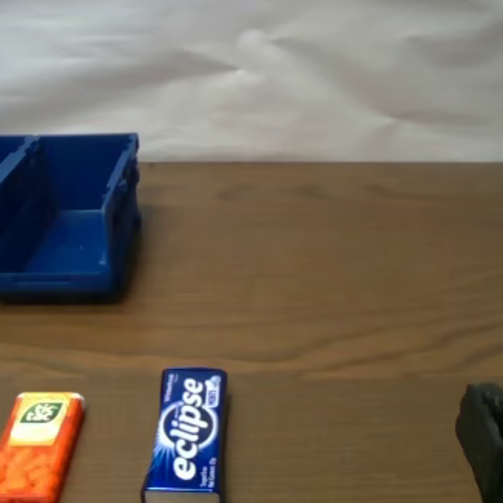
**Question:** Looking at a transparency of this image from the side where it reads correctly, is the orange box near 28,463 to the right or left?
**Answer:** left

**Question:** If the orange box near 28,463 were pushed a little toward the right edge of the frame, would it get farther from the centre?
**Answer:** no

